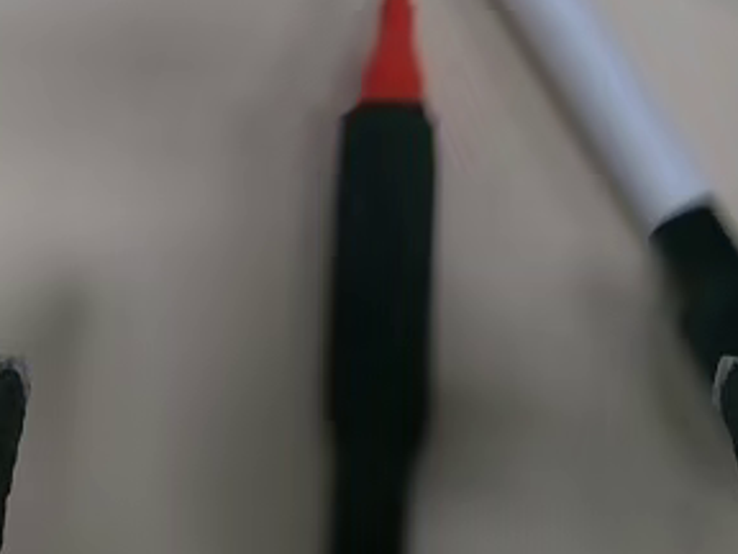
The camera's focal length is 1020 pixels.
what depth is the spot at (508, 365) at
A) 1.7 cm
B) 6.6 cm
C) 12.8 cm
D) 3.4 cm
C)
Give me the direct distance from the spot at (339, 298) to the spot at (183, 155).
A) 1.4 cm
B) 3.1 cm
B)
camera to the spot at (582, 129) distance pls
A) 14.4 cm
B) 9.8 cm
A)
Estimate the distance from the camera to the spot at (500, 447).
A) 12.3 cm
B) 6.8 cm
A)
Please report the distance between the lens and the spot at (339, 298).
A) 13.0 cm
B) 23.2 cm
A)
